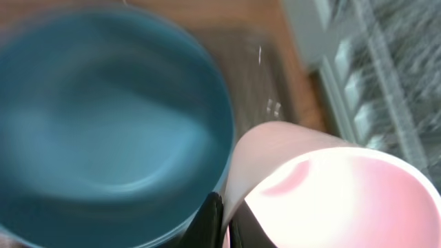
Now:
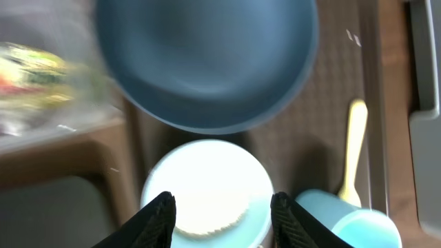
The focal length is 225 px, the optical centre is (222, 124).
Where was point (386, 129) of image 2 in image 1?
hidden
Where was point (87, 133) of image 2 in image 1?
out of view
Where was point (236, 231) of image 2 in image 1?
out of view
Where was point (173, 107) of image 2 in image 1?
[82, 219]
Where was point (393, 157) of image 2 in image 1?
hidden
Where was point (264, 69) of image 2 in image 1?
[189, 150]
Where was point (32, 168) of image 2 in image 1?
out of view
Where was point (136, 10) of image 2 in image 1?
[28, 107]
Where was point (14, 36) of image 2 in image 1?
out of view
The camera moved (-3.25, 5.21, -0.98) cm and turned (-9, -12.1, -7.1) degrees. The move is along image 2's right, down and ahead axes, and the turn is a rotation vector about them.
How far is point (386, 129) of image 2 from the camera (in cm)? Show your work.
Same point in image 1: hidden, so can't triangulate
Depth ~ 29.2 cm
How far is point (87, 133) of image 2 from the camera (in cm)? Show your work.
Same point in image 1: out of view, so can't triangulate
Depth ~ 23.1 cm
